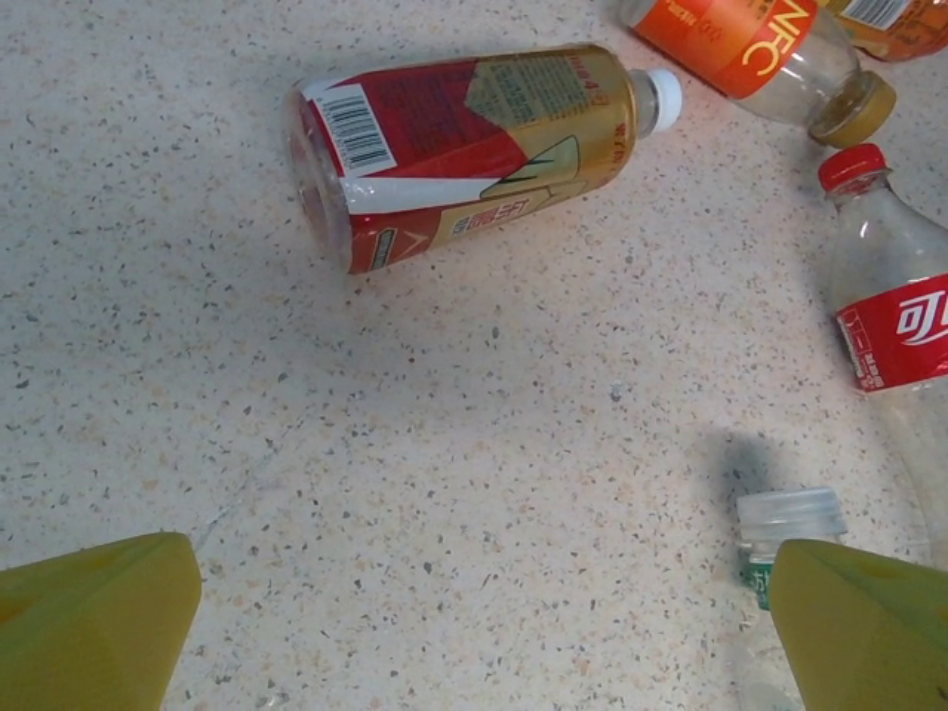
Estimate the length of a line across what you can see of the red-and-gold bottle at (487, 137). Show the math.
Physical span ≈ 6.5 cm
Endpoints: (476, 57), (500, 222)
Apparent span = √((500 − 476)² + (222 − 57)²) = 167 px
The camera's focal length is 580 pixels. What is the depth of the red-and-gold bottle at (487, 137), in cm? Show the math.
Depth = focal length × physical span / apparent span = 580 × 6.5 / 167 = 22.6 cm
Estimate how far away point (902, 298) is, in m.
0.268
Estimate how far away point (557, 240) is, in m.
0.287
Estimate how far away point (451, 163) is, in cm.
21.1
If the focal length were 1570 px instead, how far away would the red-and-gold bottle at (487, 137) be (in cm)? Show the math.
Depth = focal length × physical span / apparent span = 1570 × 6.5 / 167 = 61.1 cm
